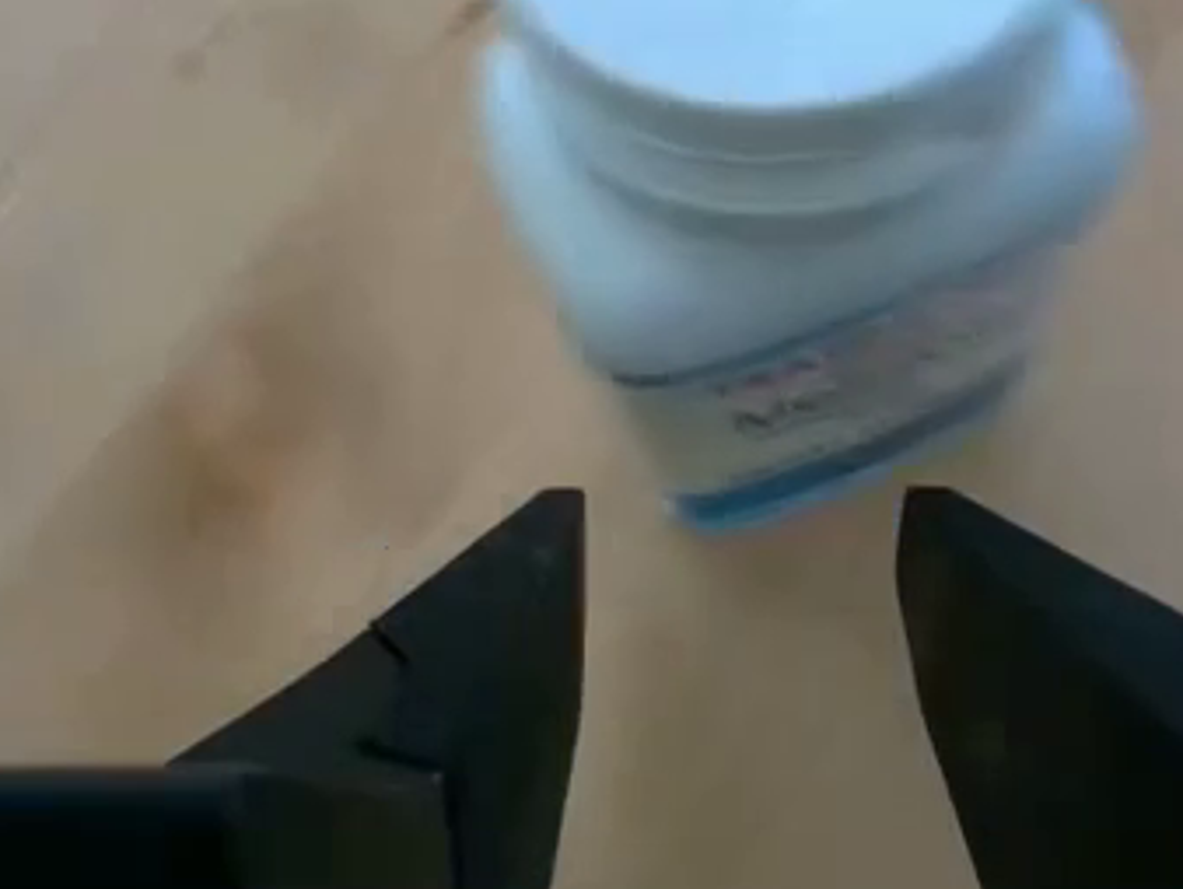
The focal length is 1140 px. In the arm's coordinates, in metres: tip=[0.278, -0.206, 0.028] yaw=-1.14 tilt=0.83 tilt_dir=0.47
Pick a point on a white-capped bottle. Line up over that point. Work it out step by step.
White-capped bottle: pixel (806, 96)
Where the gripper would land: (716, 615)
Offset right in the picture ≈ 0.003 m
Offset up in the picture ≈ 0.012 m
Picture right, in the arm's axes = (cos(yaw), sin(yaw)) = (cos(-1.14), sin(-1.14)) = (0.418, -0.909)
Picture up, in the arm's axes = (-sin(yaw), cos(yaw)) = (0.909, 0.418)
Move = offset right × picture right + offset up × picture up = 0.003 × (0.418, -0.909) + 0.012 × (0.909, 0.418) = (0.012, 0.002) m
New position = tip + move = (0.278, -0.206) + (0.012, 0.002) = (0.290, -0.204) m
Length of the move = √(0.012² + 0.002²) = 0.012 m
Lined up before the move (within 0.02 m)? 0.012 < 0.02, so yes
